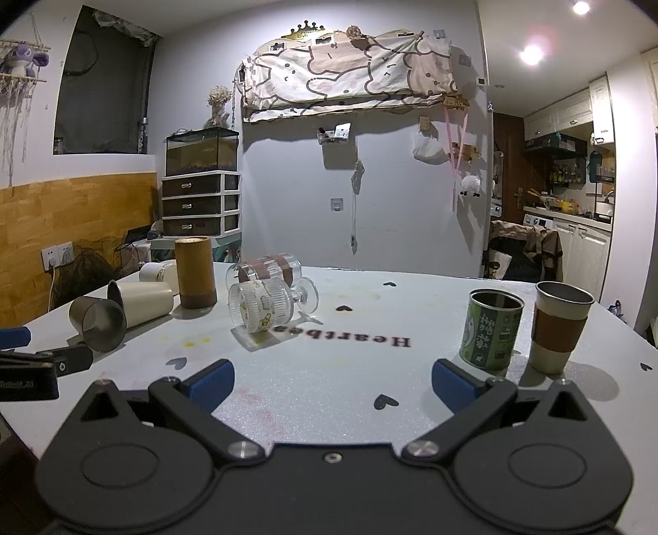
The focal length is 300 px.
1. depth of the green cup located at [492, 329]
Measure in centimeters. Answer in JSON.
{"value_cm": 31.7}
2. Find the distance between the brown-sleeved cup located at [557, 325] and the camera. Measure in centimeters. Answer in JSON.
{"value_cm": 28.3}
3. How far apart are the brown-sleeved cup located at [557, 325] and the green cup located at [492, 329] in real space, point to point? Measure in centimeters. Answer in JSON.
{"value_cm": 8.4}
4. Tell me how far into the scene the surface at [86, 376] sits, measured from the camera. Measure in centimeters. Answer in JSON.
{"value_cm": 27.7}
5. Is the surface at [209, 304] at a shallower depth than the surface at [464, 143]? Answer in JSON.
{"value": true}
